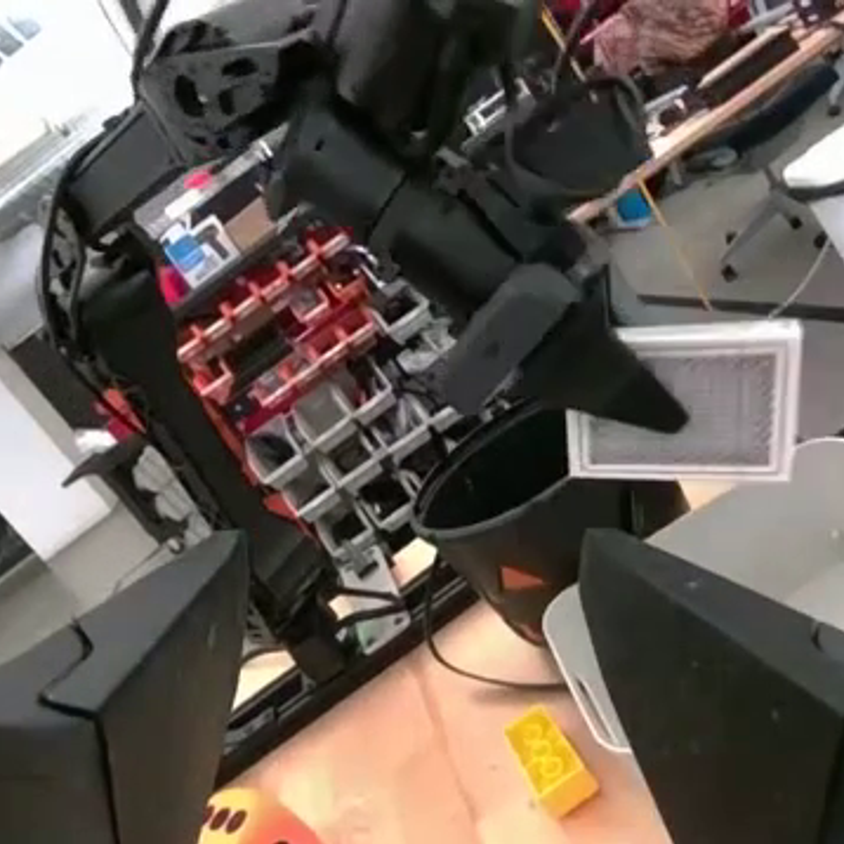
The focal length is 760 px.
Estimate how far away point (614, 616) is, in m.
0.094
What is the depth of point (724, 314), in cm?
281.3
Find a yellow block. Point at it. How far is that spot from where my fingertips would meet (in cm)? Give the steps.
Where the fingertips would meet: pixel (411, 558), depth ≈ 10.9 cm
Yellow block: pixel (562, 786), depth ≈ 41.9 cm
Ahead = object depth − fingertip depth = 41.9 − 10.9 = 31.0 cm
Right of the fingertips ≈ 11.4 cm
Down from the fingertips ≈ 18.0 cm
Distance = √(ahead² + right² + down²) = √(31.0² + 11.4² + 18.0²) = 37.6 cm
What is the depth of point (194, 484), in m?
0.589
